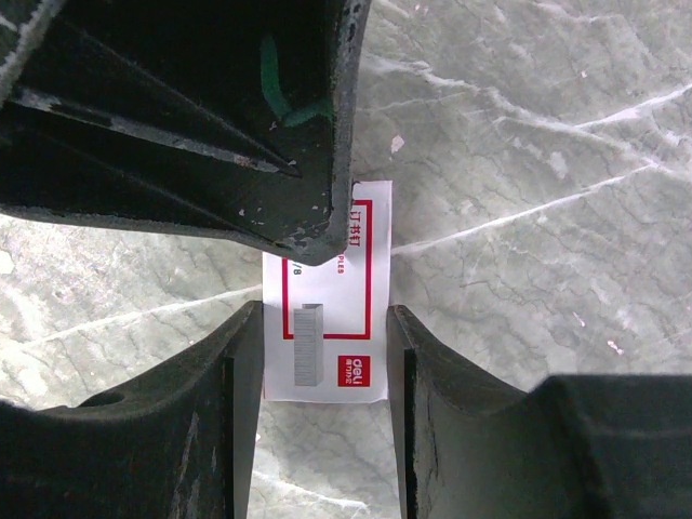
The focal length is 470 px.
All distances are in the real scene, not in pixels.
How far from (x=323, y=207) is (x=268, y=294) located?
56 millimetres

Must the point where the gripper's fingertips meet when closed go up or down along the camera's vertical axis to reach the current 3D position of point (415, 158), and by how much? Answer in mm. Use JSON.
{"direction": "up", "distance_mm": 51}

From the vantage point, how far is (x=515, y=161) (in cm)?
15.4

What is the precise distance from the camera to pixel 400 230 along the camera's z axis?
154 mm

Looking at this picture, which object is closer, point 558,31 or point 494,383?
point 494,383

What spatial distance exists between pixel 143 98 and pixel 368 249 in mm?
84

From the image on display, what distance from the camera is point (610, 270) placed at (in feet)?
0.524

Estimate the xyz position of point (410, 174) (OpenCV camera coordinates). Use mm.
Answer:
(21, -28, 152)

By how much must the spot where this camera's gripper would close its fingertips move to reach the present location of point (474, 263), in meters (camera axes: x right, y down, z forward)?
(0.048, -0.017, 0.007)

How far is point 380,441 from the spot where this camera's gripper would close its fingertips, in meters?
0.049

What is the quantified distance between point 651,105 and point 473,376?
128 millimetres

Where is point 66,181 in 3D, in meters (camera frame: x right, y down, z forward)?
(-0.046, -0.013, 0.076)

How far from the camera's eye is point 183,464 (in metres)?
0.075

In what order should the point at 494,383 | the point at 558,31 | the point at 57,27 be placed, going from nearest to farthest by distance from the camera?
1. the point at 57,27
2. the point at 494,383
3. the point at 558,31

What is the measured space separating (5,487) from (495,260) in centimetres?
14.2

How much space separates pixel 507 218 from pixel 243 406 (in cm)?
10.1

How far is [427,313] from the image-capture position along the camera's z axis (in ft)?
0.517

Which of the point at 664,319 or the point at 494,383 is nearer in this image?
the point at 494,383

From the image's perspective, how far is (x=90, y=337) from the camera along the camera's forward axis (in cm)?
15.2

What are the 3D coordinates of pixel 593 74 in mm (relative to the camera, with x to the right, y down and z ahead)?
(81, -61, 152)

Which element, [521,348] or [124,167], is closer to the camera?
[124,167]

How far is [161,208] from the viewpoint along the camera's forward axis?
0.089 metres

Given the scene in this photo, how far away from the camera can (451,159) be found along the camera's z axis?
0.152 meters

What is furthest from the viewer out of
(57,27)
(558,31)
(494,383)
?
(558,31)

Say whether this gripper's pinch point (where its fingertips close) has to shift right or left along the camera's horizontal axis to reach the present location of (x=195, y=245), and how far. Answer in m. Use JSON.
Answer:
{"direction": "left", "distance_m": 0.043}

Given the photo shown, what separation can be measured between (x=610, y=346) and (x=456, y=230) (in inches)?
2.71

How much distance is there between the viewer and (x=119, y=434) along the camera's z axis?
5.4 centimetres
